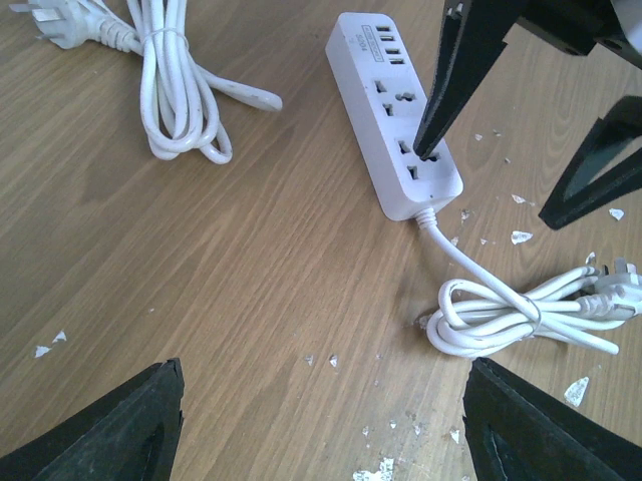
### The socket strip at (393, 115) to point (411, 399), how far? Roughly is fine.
~0.19 m

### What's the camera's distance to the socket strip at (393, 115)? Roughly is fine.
0.27 m or so.

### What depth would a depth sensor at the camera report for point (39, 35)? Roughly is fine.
Depth: 0.25 m.

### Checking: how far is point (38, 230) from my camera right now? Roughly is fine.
Roughly 0.21 m from the viewpoint.

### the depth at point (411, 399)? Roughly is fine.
0.24 m, roughly.

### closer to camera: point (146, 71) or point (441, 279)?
Point (146, 71) is in front.

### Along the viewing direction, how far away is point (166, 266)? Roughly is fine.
0.22 m from the camera.

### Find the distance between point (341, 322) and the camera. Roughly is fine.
That's 0.24 m.

